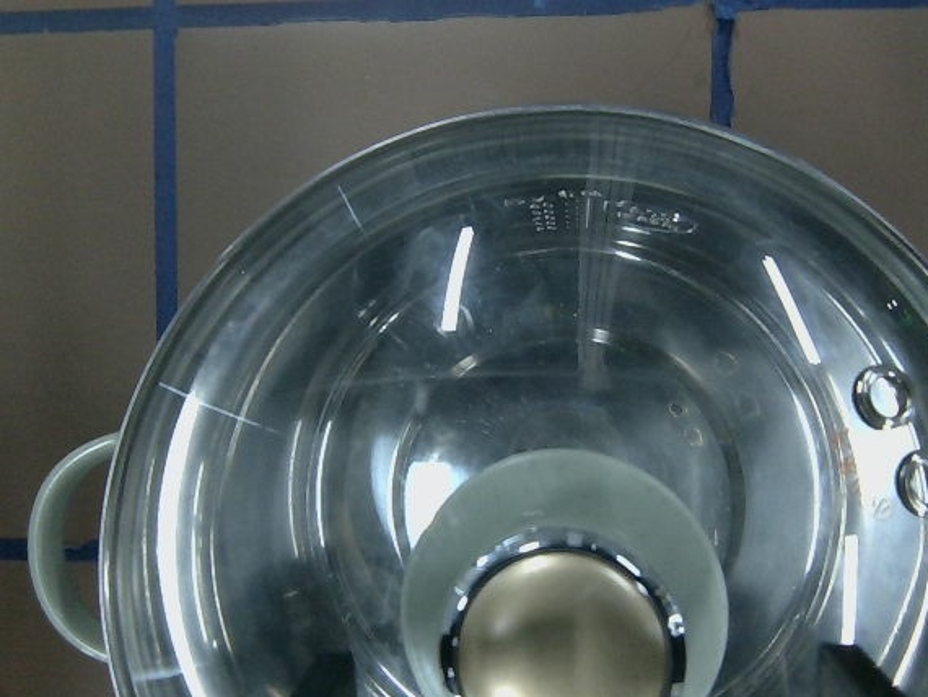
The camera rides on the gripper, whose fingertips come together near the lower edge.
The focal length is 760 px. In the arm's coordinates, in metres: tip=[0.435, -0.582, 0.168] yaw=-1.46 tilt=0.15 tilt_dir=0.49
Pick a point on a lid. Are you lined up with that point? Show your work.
Lid: at (639, 292)
Going straight down, the gripper lands at: (580, 663)
Gap right in the picture ~ 0.024 m
Gap up in the picture ~ 0.094 m
Picture right, in the arm's axes = (cos(yaw), sin(yaw)) = (cos(-1.46), sin(-1.46)) = (0.111, -0.994)
Picture up, in the arm's axes = (-sin(yaw), cos(yaw)) = (0.994, 0.111)
Move = gap right * picture right + gap up * picture up = 0.024 * (0.111, -0.994) + 0.094 * (0.994, 0.111) = (0.096, -0.013) m
Target = tip + move = (0.435, -0.582) + (0.096, -0.013) = (0.531, -0.595) m
Distance to move = sqrt(0.096**2 + (-0.013)**2) = 0.097 m
Lined up (within 0.02 m)? 0.097 >= 0.02, so no
